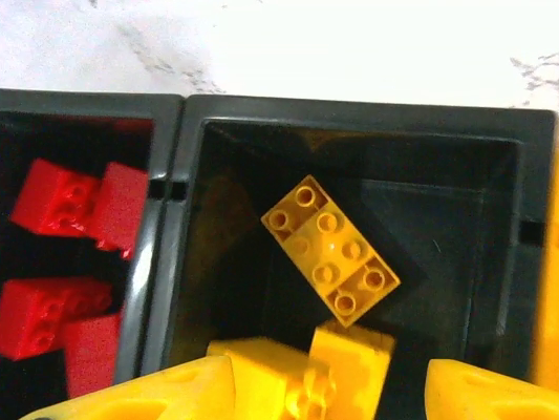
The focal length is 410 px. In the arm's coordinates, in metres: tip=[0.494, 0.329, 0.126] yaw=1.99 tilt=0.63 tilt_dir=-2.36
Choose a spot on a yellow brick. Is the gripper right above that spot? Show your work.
Yellow brick: at (284, 389)
Spot straight below the gripper: (381, 336)
Error right in the image ≈ -0.026 m
Error up in the image ≈ -0.012 m
Image right, in the arm's axes = (cos(yaw), sin(yaw)) = (cos(1.99), sin(1.99)) = (-0.407, 0.913)
Image up, in the arm's axes = (-sin(yaw), cos(yaw)) = (-0.913, -0.407)
Move = error right * image right + error up * image up = -0.026 * (-0.407, 0.913) + (-0.012) * (-0.913, -0.407) = (0.022, -0.019) m
Target = tip + move = (0.494, 0.329) + (0.022, -0.019) = (0.516, 0.310) m
Length of the move = sqrt(0.022^2 + (-0.019)^2) = 0.029 m
Lined up (within 0.02 m)? 0.029 >= 0.02, so no
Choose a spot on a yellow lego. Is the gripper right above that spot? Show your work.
Yellow lego: at (345, 271)
Spot straight below the gripper: (381, 336)
Error right in the image ≈ -0.015 m
Error up in the image ≈ 0.028 m
Image right, in the arm's axes = (cos(yaw), sin(yaw)) = (cos(1.99), sin(1.99)) = (-0.407, 0.913)
Image up, in the arm's axes = (-sin(yaw), cos(yaw)) = (-0.913, -0.407)
Move = error right * image right + error up * image up = -0.015 * (-0.407, 0.913) + 0.028 * (-0.913, -0.407) = (-0.019, -0.025) m
Target = tip + move = (0.494, 0.329) + (-0.019, -0.025) = (0.475, 0.304) m
Length of the move = sqrt((-0.019)^2 + (-0.025)^2) = 0.031 m
Lined up (within 0.02 m)? 0.031 >= 0.02, so no
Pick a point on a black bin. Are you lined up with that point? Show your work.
Black bin: at (78, 131)
Spot straight below the gripper: (381, 336)
Error right in the image ≈ -0.126 m
Error up in the image ≈ 0.087 m
Image right, in the arm's axes = (cos(yaw), sin(yaw)) = (cos(1.99), sin(1.99)) = (-0.407, 0.913)
Image up, in the arm's axes = (-sin(yaw), cos(yaw)) = (-0.913, -0.407)
Move = error right * image right + error up * image up = -0.126 * (-0.407, 0.913) + 0.087 * (-0.913, -0.407) = (-0.028, -0.150) m
Target = tip + move = (0.494, 0.329) + (-0.028, -0.150) = (0.466, 0.179) m
Length of the move = sqrt((-0.028)^2 + (-0.150)^2) = 0.153 m
Lined up (within 0.02 m)? 0.153 >= 0.02, so no
